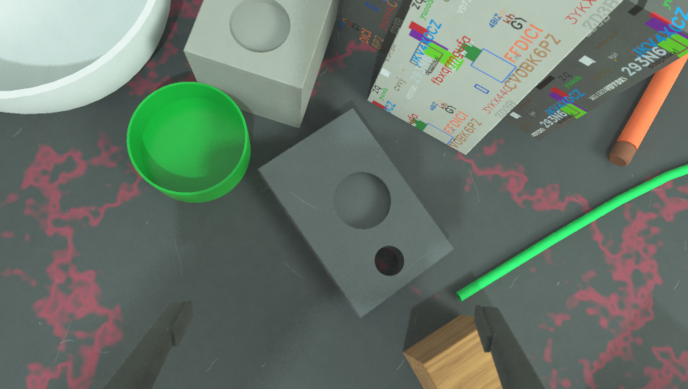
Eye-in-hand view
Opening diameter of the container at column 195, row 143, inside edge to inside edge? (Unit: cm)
5.0 cm
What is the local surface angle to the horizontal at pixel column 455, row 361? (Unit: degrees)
0 deg
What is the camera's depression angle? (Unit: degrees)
78 deg
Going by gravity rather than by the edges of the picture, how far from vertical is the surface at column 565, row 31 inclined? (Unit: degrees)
10 deg
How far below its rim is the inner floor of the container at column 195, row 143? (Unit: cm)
1.7 cm
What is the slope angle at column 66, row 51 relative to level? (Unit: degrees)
0 deg
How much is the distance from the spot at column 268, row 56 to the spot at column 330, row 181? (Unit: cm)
6.5 cm
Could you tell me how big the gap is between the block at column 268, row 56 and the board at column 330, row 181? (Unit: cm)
0.9 cm
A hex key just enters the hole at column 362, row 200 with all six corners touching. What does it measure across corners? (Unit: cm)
2.7 cm
